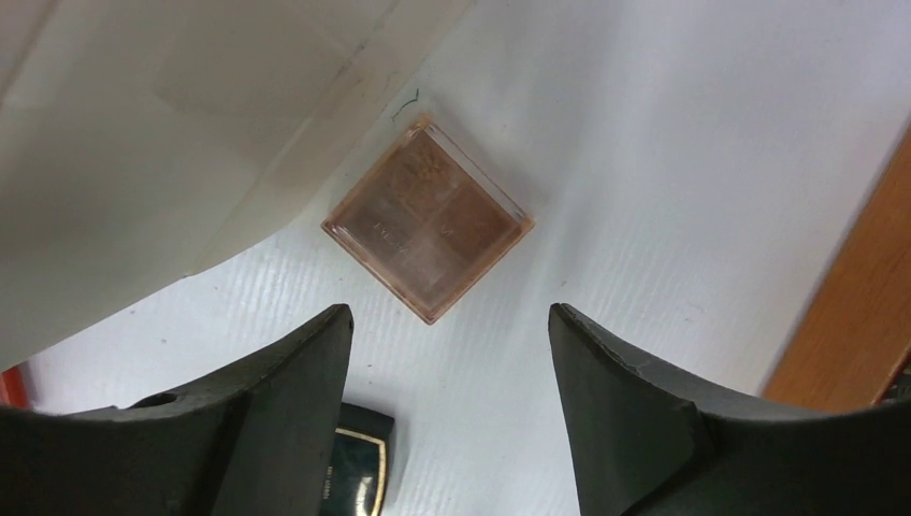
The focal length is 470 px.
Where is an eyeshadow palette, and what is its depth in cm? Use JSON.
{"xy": [425, 220], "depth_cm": 20.9}
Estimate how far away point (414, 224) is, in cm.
21.0
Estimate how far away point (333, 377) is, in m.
0.126
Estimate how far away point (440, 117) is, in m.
0.199
